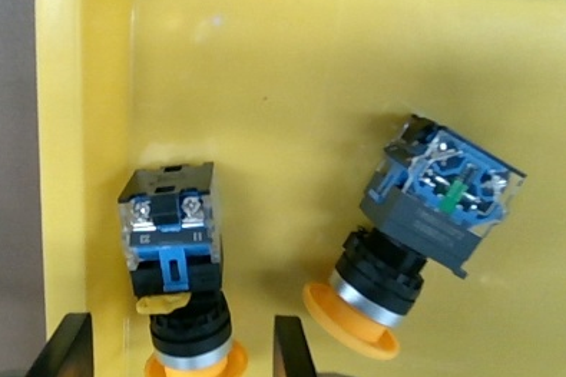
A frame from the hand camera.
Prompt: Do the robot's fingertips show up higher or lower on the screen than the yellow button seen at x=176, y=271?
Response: Lower

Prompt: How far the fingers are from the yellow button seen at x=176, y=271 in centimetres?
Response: About 2.5 centimeters

